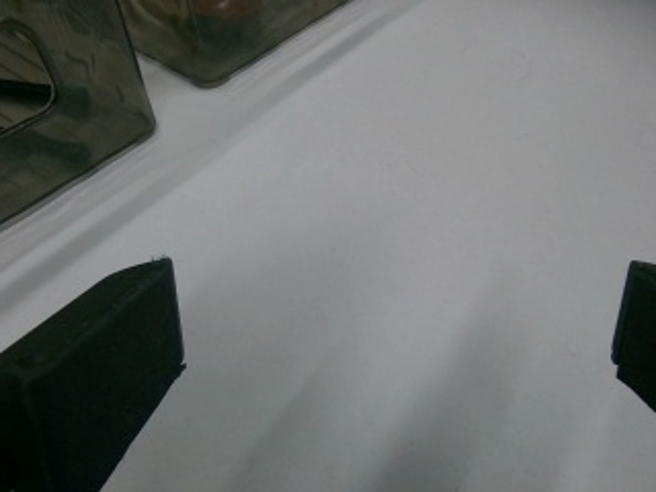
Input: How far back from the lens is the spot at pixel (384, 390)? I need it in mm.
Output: 135 mm
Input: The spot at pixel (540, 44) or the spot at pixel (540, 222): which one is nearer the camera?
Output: the spot at pixel (540, 222)
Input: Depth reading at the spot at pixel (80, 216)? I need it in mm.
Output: 173 mm
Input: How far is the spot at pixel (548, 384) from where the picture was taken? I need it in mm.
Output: 137 mm
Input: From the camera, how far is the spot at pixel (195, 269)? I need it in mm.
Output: 160 mm
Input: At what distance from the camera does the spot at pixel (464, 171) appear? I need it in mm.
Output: 193 mm
